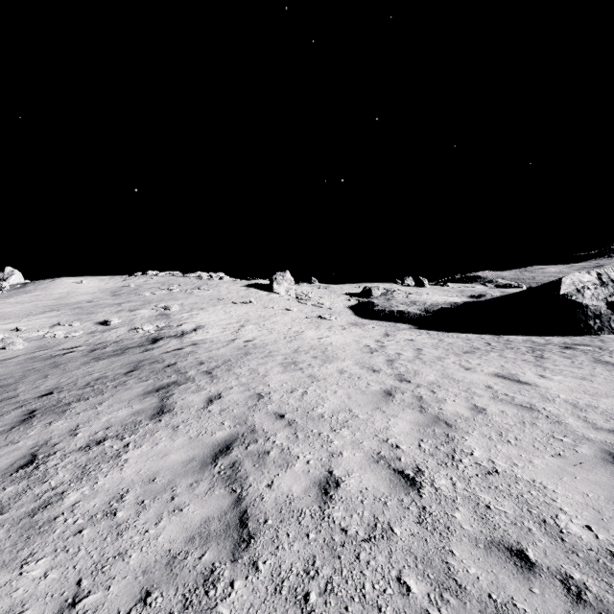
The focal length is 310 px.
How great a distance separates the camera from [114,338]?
17250 millimetres

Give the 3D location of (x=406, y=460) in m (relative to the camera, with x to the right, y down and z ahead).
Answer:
(1.45, 2.25, 4.48)

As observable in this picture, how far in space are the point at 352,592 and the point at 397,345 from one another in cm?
1366

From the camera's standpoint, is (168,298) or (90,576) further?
(168,298)

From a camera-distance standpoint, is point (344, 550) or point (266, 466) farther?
point (266, 466)

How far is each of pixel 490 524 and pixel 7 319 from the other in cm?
2745

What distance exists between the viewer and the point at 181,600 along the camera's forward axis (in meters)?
2.63

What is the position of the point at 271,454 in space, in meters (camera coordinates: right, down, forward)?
(-0.56, 2.30, 4.80)

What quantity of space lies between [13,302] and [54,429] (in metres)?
31.5

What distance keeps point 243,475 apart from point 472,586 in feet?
9.40

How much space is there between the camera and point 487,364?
36.6 feet

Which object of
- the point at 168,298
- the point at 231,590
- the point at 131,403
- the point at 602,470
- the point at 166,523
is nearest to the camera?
the point at 231,590

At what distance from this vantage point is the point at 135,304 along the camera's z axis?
27.8m

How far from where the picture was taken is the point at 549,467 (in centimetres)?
425

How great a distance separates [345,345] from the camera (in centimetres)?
1488

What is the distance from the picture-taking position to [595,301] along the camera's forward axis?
78.2ft

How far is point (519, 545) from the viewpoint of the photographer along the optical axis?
2.95 metres

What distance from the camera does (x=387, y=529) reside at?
3.25m

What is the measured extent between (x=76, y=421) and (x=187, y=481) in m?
3.75

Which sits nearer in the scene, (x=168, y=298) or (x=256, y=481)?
(x=256, y=481)

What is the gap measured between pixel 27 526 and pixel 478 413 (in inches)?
284

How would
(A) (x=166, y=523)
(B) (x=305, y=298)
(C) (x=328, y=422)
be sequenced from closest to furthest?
(A) (x=166, y=523), (C) (x=328, y=422), (B) (x=305, y=298)

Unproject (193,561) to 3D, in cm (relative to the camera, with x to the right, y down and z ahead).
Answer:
(-111, 249, 300)
